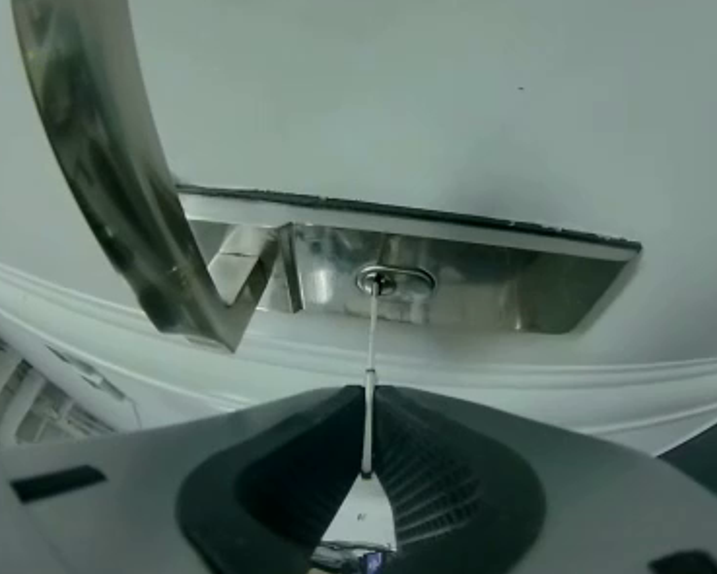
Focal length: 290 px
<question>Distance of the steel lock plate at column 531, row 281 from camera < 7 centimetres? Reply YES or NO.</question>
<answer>NO</answer>
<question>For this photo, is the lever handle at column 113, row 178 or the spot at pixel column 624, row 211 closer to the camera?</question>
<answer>lever handle at column 113, row 178</answer>
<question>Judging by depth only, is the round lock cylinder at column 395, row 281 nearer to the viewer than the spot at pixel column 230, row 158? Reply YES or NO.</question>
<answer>NO</answer>
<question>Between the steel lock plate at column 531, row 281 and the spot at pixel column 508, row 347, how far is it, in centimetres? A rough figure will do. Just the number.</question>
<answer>8</answer>
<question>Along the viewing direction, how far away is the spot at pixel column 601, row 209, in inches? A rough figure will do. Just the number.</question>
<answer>4</answer>
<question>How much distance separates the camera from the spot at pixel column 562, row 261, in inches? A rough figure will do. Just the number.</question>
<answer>5</answer>
